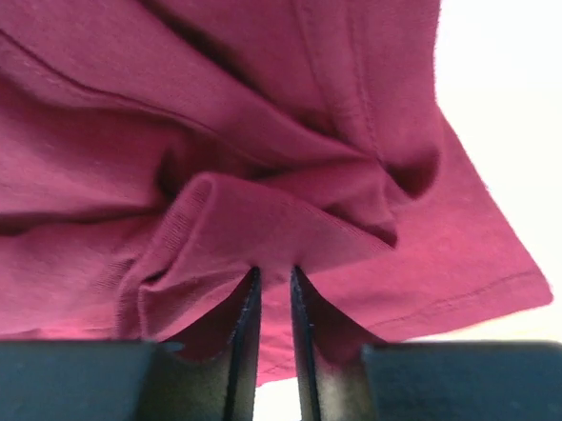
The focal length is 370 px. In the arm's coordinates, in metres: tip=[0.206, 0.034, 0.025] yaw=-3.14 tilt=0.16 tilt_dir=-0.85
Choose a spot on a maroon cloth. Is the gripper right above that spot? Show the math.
Maroon cloth: at (173, 145)
Going straight down, the gripper lands at: (276, 277)
Offset right in the picture ~ -0.025 m
Offset up in the picture ~ 0.067 m
Picture right, in the arm's axes = (cos(yaw), sin(yaw)) = (cos(-3.14), sin(-3.14)) = (-1.000, -0.002)
Picture up, in the arm's axes = (-sin(yaw), cos(yaw)) = (0.002, -1.000)
Move = offset right * picture right + offset up * picture up = -0.025 * (-1.000, -0.002) + 0.067 * (0.002, -1.000) = (0.025, -0.067) m
New position = tip + move = (0.206, 0.034) + (0.025, -0.067) = (0.231, -0.033) m
Distance to move = sqrt(0.025**2 + (-0.067)**2) = 0.072 m
Lined up (within 0.02 m)? 0.072 >= 0.02, so no
